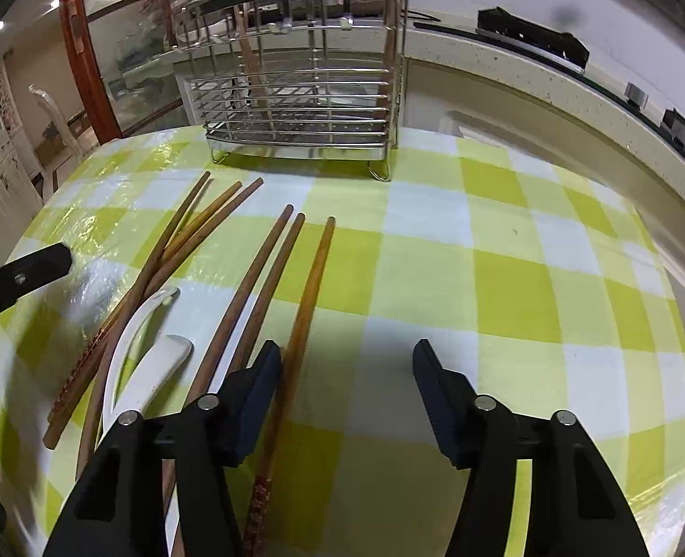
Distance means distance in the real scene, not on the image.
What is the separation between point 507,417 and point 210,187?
0.788 feet

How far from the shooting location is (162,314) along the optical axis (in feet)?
0.464

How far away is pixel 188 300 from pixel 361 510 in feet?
0.452

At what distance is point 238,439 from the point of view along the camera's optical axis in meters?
0.065

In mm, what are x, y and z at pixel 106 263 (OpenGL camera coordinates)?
(-184, 11, -167)

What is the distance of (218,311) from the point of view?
14.2 cm

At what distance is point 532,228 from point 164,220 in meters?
0.277

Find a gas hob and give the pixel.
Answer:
[530, 34]

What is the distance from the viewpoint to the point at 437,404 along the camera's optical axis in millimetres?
87

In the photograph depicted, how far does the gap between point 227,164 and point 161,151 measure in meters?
0.127

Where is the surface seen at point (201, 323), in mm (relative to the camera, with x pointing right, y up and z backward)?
(-75, -24, -139)

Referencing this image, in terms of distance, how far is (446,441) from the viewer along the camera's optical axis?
0.239ft

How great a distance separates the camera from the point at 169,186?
0.216 metres

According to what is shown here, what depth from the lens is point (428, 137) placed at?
248 mm

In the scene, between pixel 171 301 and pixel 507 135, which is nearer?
pixel 171 301

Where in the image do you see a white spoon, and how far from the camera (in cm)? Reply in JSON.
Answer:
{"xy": [151, 360], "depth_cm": 10.9}

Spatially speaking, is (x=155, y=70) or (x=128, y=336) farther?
(x=155, y=70)

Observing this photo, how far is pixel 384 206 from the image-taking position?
0.186 metres

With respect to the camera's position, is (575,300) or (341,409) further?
(575,300)

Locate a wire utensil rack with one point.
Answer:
(297, 85)
